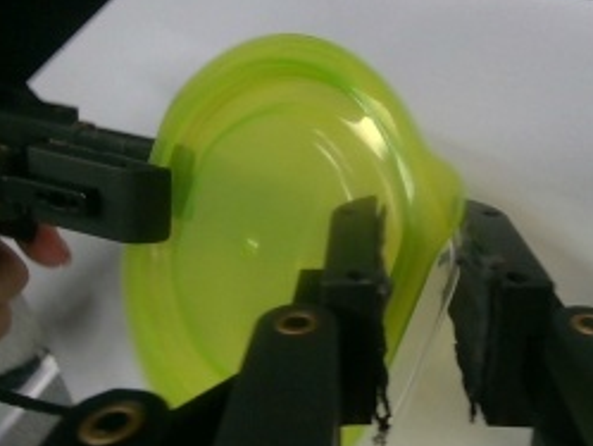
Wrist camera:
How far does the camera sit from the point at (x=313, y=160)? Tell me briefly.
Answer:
Roughly 12.9 centimeters.
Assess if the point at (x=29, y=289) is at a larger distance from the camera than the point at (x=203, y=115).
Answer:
yes
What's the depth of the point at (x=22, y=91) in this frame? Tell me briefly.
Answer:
Roughly 21.5 centimeters.
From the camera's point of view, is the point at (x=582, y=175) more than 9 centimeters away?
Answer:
yes
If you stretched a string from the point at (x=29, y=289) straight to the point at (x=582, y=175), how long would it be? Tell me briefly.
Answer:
~29.0 centimeters
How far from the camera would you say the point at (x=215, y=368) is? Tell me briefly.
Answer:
Depth: 14.3 centimeters.
